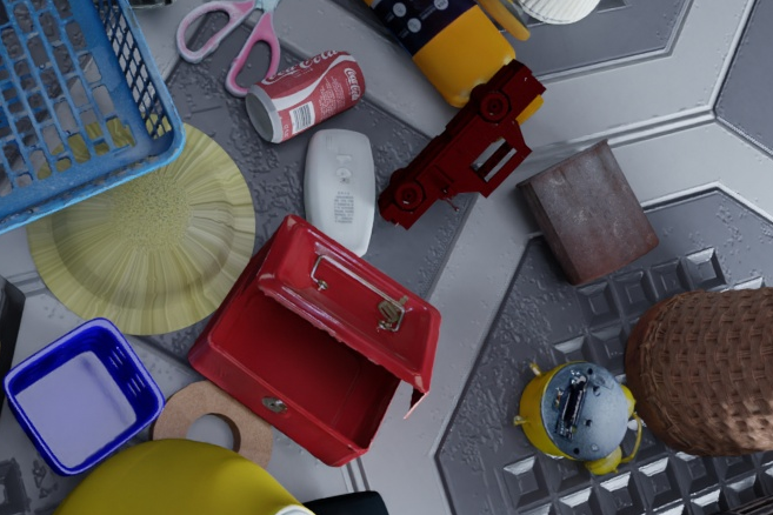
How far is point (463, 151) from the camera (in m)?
0.880
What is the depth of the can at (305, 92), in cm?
92.2
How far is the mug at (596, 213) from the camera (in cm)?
97.0
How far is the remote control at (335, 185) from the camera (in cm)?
92.2
